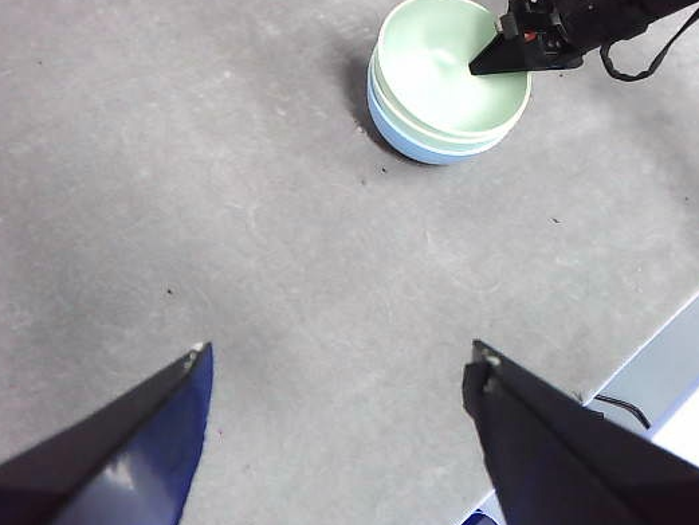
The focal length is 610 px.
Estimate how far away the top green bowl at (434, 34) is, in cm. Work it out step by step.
Actual size: about 14.3 cm
Edges: (385, 20), (523, 111)
Size in the image = sqrt((523 - 385)^2 + (111 - 20)^2) = 165 px
Depth = focal length * actual size / size in the image = 610 * 14.3 / 165 = 52.9 cm
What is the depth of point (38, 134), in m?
0.50
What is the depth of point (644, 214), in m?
0.60
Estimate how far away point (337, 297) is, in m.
0.49
